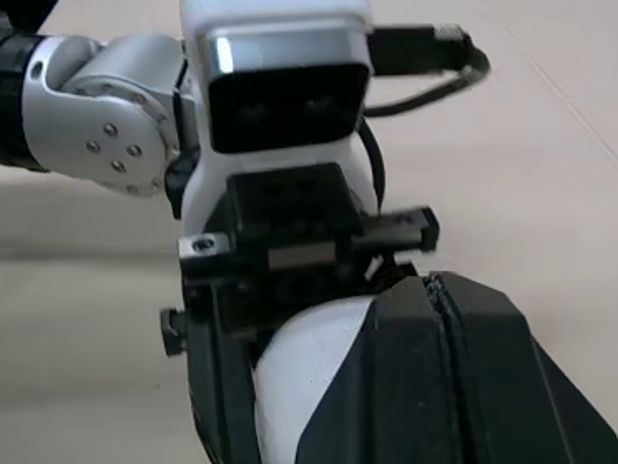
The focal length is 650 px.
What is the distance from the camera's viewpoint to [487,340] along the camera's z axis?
0.070 m

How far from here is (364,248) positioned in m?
0.189

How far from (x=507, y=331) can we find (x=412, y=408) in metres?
0.016

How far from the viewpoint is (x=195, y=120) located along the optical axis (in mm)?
254

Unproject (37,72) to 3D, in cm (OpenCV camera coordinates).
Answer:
(-10.5, -6.2, 26.4)

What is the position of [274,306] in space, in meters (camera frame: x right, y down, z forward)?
(-0.010, 0.022, 0.192)

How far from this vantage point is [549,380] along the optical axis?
0.067m

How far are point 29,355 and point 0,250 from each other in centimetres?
8.1

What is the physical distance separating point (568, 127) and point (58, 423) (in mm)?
318

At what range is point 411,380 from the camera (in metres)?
0.066

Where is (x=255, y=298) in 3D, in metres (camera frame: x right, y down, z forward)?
(-0.015, 0.019, 0.187)

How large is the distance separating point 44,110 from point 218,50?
131mm

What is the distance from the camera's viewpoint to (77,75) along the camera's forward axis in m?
0.262

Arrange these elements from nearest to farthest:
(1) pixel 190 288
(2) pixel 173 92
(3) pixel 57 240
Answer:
(1) pixel 190 288
(2) pixel 173 92
(3) pixel 57 240

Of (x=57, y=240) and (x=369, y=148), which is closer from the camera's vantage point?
(x=369, y=148)

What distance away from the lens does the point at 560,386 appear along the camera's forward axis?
6.7cm

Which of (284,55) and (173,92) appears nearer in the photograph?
(284,55)

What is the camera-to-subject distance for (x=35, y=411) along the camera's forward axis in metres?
0.251

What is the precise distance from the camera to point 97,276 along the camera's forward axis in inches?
12.22

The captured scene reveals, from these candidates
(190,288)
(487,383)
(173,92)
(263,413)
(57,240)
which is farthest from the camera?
(57,240)

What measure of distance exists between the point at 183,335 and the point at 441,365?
0.137m

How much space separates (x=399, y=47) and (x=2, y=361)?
204 millimetres

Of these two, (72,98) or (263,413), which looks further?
(72,98)
